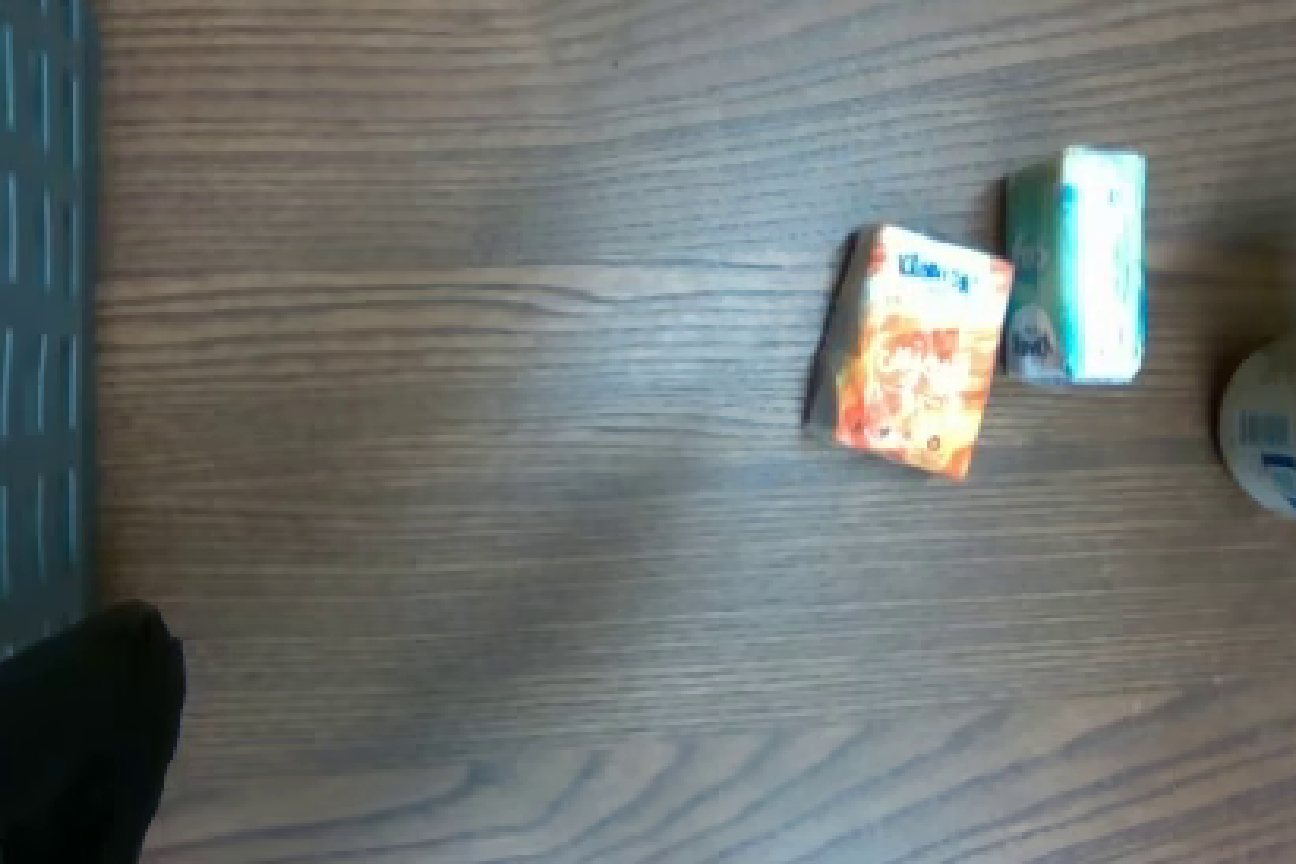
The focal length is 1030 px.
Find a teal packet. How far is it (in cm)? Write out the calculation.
Pixel: (1073, 197)
Edge pixels: (1073, 149), (1073, 383)
Size in the image = 383 − 149 = 234 px
Actual size ≈ 7.4 cm
Distance from the camera = focal length × actual size ÷ size in the image = 1030 × 7.4 ÷ 234 = 32.6 cm
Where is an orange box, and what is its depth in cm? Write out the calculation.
Pixel: (912, 342)
Edge pixels: (881, 454), (942, 245)
Size in the image = √((942 − 881)² + (454 − 245)²) = 218 px
Actual size ≈ 7.2 cm
Distance from the camera = focal length × actual size ÷ size in the image = 1030 × 7.2 ÷ 218 = 34.0 cm
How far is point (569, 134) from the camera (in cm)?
35.1
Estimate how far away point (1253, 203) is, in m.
0.387
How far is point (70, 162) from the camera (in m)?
0.300
